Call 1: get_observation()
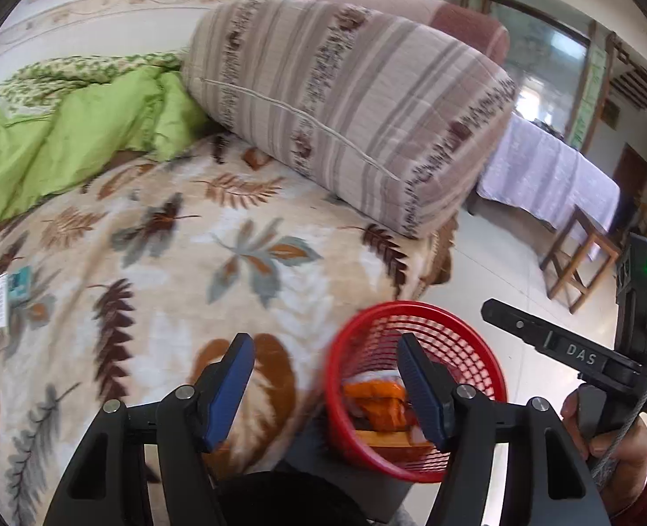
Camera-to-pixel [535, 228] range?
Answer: about 174.8 centimetres
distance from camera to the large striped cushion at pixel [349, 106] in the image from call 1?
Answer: about 36.8 centimetres
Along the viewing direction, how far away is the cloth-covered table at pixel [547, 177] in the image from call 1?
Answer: about 117.4 centimetres
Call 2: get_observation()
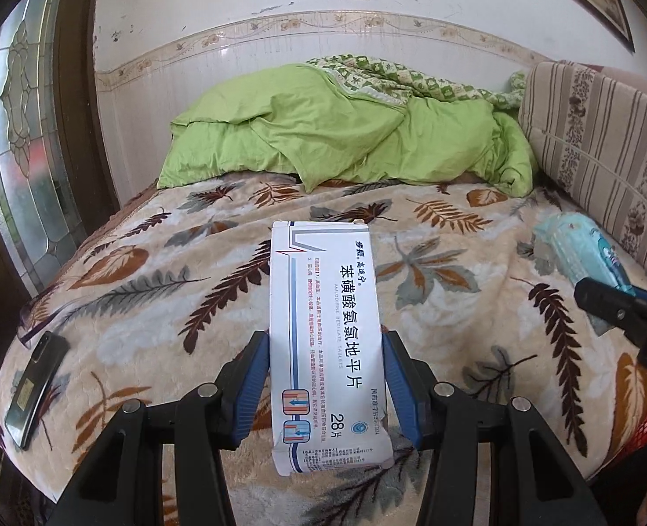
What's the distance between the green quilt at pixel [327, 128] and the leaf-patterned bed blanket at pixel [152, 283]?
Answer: about 48.7 centimetres
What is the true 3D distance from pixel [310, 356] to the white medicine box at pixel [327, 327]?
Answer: about 1.5 centimetres
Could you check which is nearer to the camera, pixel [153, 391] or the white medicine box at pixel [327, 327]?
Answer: the white medicine box at pixel [327, 327]
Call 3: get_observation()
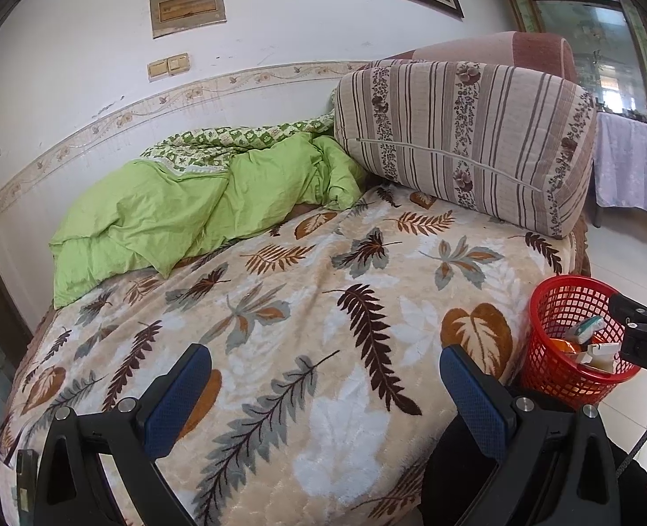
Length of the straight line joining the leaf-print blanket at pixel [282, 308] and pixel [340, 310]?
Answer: about 9.4 centimetres
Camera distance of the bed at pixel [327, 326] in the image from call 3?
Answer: about 34.8 centimetres
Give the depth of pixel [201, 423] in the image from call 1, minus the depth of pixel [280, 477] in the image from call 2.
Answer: -7.0 centimetres
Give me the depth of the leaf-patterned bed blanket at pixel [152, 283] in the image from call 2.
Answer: about 31.0 centimetres
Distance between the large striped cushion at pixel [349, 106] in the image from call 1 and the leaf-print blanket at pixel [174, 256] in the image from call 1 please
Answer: about 33.4 centimetres
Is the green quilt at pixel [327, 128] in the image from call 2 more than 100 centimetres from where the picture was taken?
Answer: no
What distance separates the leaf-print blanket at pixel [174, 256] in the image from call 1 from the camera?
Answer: about 31.3 centimetres
